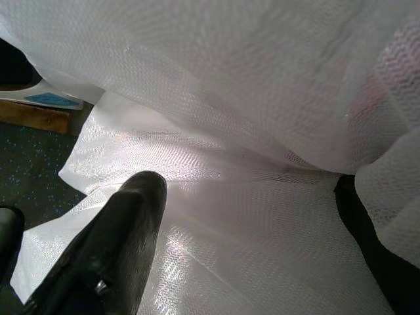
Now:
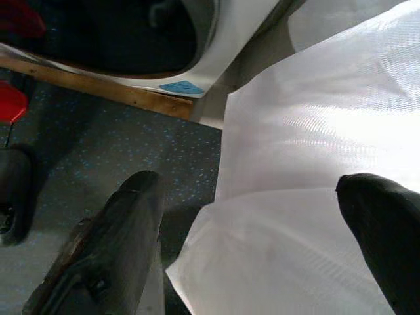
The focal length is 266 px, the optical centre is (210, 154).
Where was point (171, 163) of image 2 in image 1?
[44, 179]
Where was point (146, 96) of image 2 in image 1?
[12, 108]
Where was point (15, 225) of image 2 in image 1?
out of view
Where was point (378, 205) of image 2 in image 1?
on the gripper
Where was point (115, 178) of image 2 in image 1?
out of view
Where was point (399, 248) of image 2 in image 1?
on the gripper
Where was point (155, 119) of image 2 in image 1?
[22, 132]
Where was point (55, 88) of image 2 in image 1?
out of view
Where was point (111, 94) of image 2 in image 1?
out of view
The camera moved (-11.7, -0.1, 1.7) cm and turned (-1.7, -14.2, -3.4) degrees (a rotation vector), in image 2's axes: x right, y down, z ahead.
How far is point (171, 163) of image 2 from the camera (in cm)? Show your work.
In image 1: (44, 179)
Lens distortion: small
With the camera's turn undone = (44, 179) rotated by (1.7, 14.2, 3.4) degrees = (124, 162)
Shift in x = 124 − 171 = -47 px
Pixels from centre = 124 − 210 = -86 px
Depth = (focal length × move right − pixels from centre × move ahead) / shift = (266 × (-11.7) − (-86) × 1.7) / (-47) = (-3112.2 − (-146.2)) / (-47) = -2966 / (-47) = 63.1 cm
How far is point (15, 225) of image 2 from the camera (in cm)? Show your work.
In image 1: out of view, so can't triangulate
Depth ≈ 53.4 cm
